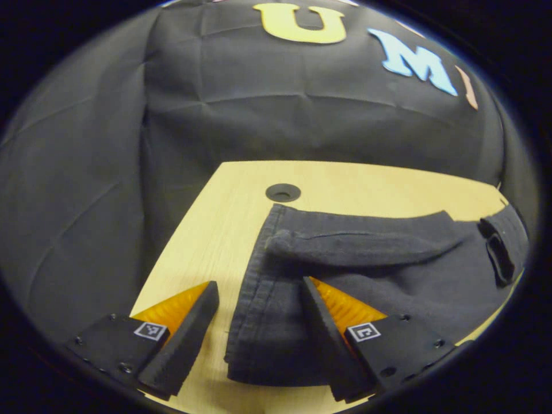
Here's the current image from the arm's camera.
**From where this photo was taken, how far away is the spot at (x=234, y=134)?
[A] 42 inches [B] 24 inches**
[B] 24 inches

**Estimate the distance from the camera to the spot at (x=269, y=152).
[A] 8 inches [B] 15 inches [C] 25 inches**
[C] 25 inches

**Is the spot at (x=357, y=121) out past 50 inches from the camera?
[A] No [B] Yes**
[A] No

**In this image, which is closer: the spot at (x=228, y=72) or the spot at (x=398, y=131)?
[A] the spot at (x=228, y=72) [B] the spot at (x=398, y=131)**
[A] the spot at (x=228, y=72)

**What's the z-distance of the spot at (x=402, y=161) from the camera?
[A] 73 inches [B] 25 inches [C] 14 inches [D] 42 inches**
[B] 25 inches

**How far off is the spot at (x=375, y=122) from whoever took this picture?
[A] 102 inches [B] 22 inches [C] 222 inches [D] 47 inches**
[B] 22 inches

